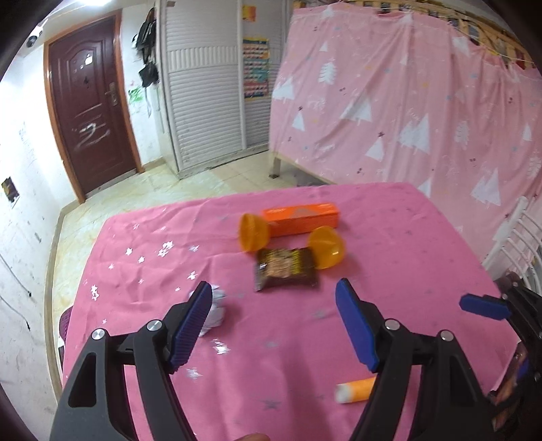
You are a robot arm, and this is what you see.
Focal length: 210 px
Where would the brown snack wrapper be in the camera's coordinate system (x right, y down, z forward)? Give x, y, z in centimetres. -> (0.7, 3.4, 19.7)
